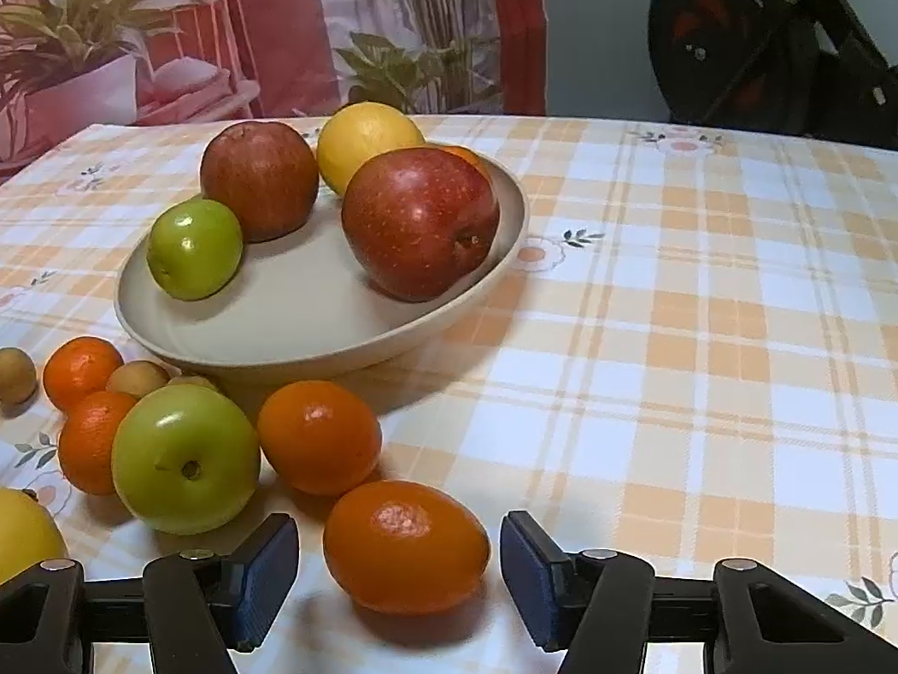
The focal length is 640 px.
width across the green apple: 4.7 centimetres
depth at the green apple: 27.7 centimetres
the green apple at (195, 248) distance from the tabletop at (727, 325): 23.3 centimetres
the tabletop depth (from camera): 23.3 centimetres
